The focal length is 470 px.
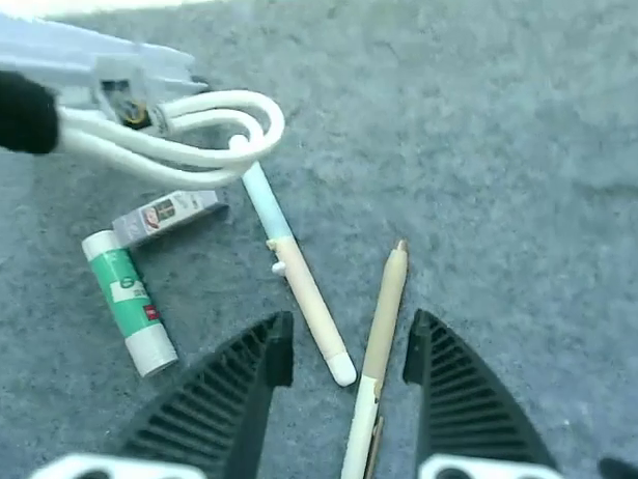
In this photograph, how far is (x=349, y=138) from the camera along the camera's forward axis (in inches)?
9.67

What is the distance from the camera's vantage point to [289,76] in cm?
25.9

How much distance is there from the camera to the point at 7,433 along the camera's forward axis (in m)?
0.274

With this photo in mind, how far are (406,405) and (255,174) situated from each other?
0.138m

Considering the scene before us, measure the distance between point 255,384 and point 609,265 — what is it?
0.592 feet

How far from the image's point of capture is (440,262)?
0.226 metres

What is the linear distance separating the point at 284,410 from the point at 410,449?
0.208ft

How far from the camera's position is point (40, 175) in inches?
11.39

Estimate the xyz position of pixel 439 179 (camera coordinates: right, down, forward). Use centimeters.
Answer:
(6.0, -3.0, 23.1)

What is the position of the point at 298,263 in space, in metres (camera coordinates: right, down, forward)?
(-0.010, 0.012, 0.235)

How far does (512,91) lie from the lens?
9.00 inches

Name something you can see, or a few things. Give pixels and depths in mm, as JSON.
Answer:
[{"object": "tan pen", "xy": [391, 283], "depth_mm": 223}]

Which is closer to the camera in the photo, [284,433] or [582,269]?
[582,269]

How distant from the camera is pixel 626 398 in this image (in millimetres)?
201

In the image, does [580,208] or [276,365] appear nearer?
[276,365]

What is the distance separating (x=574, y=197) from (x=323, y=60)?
14.6 centimetres

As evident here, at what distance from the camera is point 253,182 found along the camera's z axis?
0.809 feet

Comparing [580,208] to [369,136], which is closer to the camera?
[580,208]
